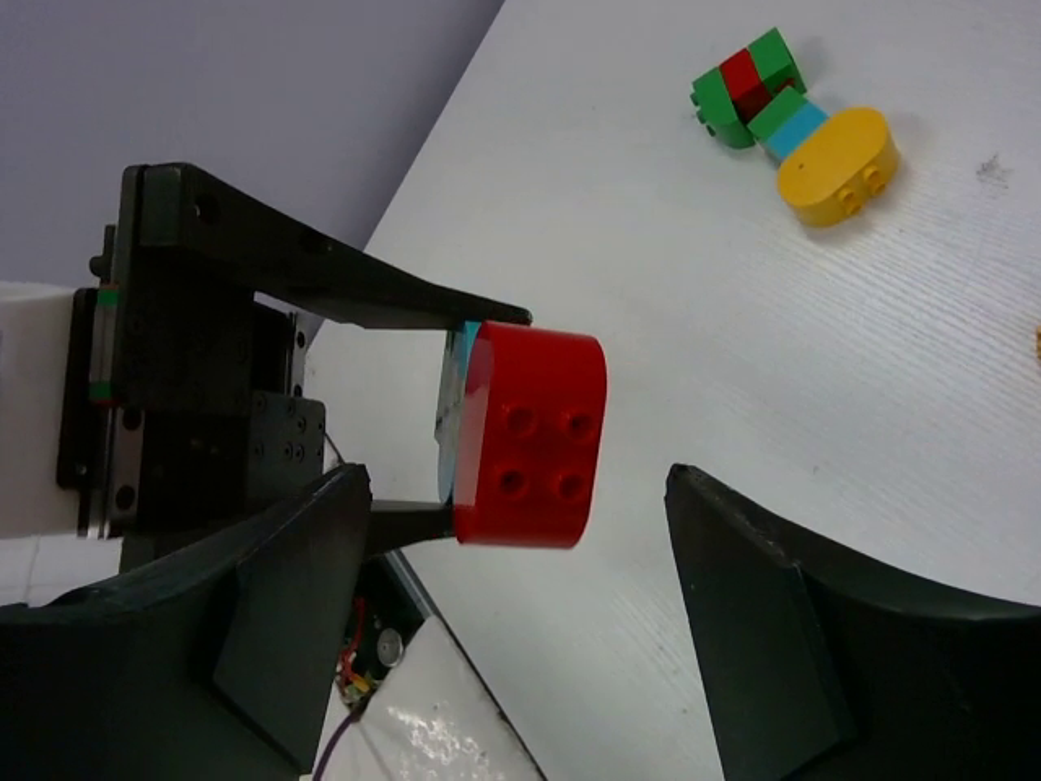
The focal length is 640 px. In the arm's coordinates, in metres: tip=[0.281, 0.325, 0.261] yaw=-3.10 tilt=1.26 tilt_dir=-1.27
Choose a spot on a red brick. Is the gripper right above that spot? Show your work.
Red brick: at (529, 430)
Where the gripper would land: (569, 489)
Gap right in the image ≈ -0.003 m
Gap up in the image ≈ 0.014 m
Image right, in the arm's axes = (cos(yaw), sin(yaw)) = (cos(-3.10), sin(-3.10)) = (-0.999, -0.042)
Image up, in the arm's axes = (-sin(yaw), cos(yaw)) = (0.042, -0.999)
Move = gap right × image right + gap up × image up = -0.003 × (-0.999, -0.042) + 0.014 × (0.042, -0.999) = (0.004, -0.014) m
Goal = tip + move = (0.281, 0.325) + (0.004, -0.014) = (0.285, 0.311) m
Length of the move = √(0.004² + (-0.014)²) = 0.015 m
Lined up (within 0.02 m)? 0.015 < 0.02, so yes
